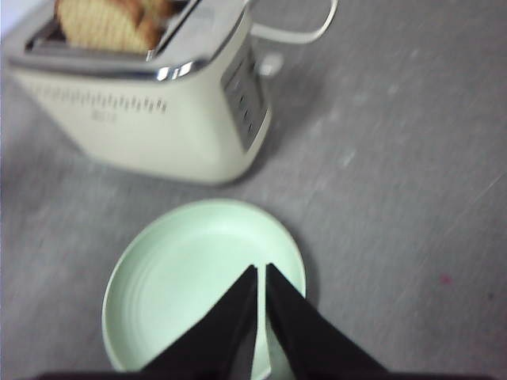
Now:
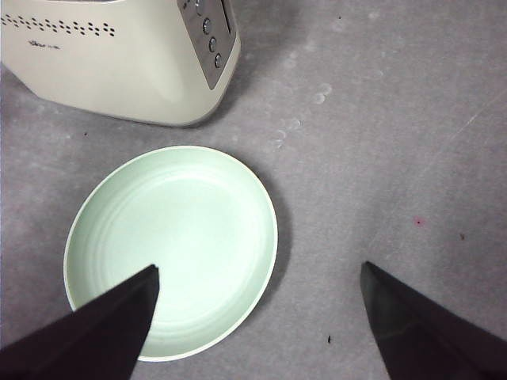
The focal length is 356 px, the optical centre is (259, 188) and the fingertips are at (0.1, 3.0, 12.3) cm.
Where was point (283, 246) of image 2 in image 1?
[311, 298]
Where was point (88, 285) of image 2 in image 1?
[123, 328]
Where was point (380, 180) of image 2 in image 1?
[405, 238]
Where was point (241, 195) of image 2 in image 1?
[270, 248]
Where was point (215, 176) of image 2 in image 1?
[246, 230]
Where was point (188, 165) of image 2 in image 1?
[222, 220]
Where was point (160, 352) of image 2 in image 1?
out of view
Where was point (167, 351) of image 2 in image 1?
out of view
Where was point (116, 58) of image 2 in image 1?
[165, 129]
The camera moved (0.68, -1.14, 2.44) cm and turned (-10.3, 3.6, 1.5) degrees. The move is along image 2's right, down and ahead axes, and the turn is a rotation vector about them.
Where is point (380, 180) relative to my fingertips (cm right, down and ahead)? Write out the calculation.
Same point in image 1: (405, 238)
Lens distortion: small
Corrected for the turn = (405, 238) rotated by (10.3, -3.6, -1.5) degrees = (379, 170)
Disparity in y = 170 - 180 = -10 px
Pixels from centre = 170 - 188 = -18 px
Depth = (focal length * move down - pixels from centre * move ahead) / disparity = (356 * (-1.14) - (-18) * 2.44) / (-10) = (-405.84 - (-43.92)) / (-10) = -361.92 / (-10) = 36.2 cm
Right of the camera = (x - centre x) * depth / focal length = (380 - 259) * 36.2 / 356 = 12.3 cm
Down from the camera = (y - centre y) * depth / focal length = (180 - 188) * 36.2 / 356 = -0.8 cm
From the fingertips = (right, down, depth) - fingertips = (12.3, -0.8, 36.2) - (0.1, 3.0, 12.3) = (12.2, -3.8, 23.9) cm
If I closed now, would that point be between the fingertips? no
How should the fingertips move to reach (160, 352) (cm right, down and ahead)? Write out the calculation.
Same point in image 1: out of view, so can't triangulate
Estimated depth ≈ 29.2 cm
Right of the camera ≈ -8.1 cm
Down from the camera ≈ 13.3 cm
From the fingertips = (right, down, depth) - fingertips = (-8.1, 13.3, 29.2) - (0.1, 3.0, 12.3) = (-8.2, 10.3, 16.9) cm
If I closed now, would that point be between the fingertips? no
